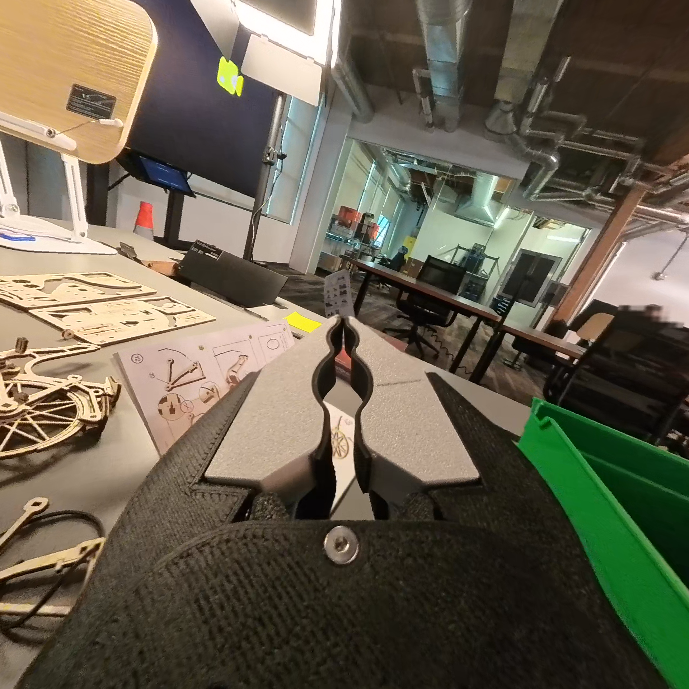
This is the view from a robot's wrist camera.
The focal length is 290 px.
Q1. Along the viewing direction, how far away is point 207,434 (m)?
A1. Approximately 0.075 meters.

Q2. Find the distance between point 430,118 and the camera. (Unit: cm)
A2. Depth: 402.9 centimeters.

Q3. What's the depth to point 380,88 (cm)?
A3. Around 448.9 centimeters.

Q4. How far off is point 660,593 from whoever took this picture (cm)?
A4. 9.6 centimeters from the camera.

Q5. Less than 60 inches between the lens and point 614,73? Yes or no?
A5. No

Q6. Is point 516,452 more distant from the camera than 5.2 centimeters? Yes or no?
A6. Yes

